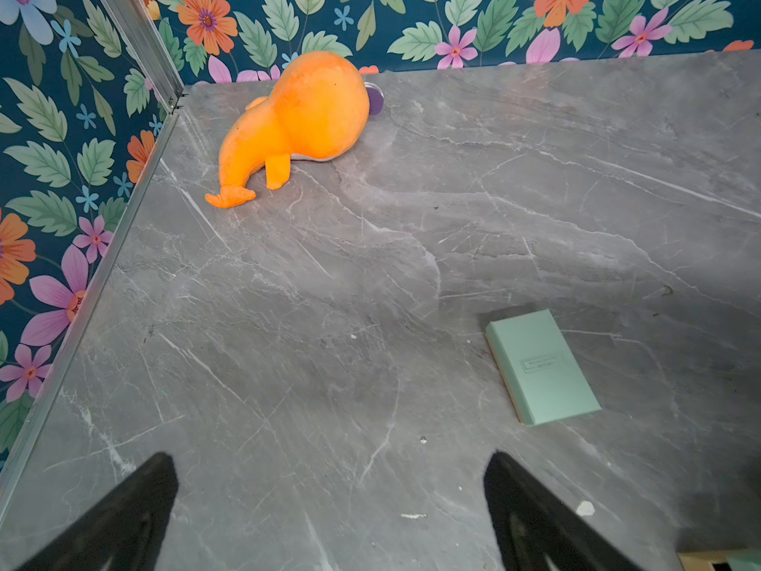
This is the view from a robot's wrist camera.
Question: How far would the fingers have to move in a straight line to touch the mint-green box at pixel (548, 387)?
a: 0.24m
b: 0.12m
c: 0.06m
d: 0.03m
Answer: a

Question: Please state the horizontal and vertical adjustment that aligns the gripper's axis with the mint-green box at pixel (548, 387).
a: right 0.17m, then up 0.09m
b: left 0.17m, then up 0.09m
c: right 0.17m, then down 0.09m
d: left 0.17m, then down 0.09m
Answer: c

